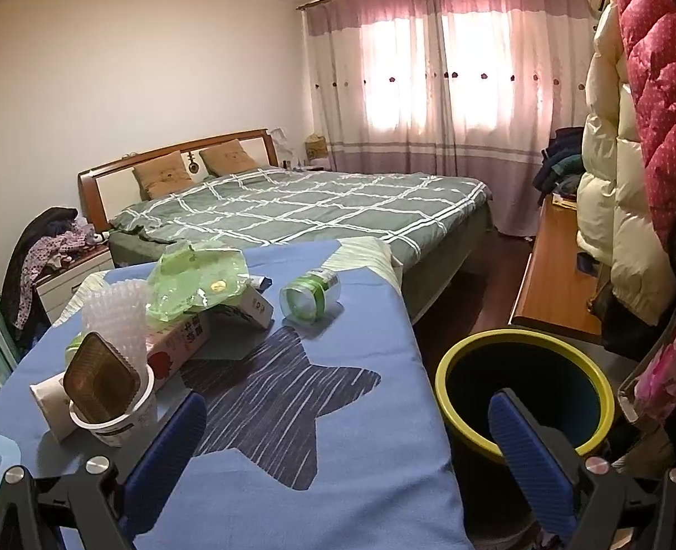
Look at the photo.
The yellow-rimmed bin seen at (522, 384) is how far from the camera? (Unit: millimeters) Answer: 441
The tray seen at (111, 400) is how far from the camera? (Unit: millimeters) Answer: 234
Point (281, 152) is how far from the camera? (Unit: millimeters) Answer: 3449
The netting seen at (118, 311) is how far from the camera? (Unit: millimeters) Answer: 277
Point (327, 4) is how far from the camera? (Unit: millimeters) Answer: 2926
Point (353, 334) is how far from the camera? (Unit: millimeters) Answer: 398
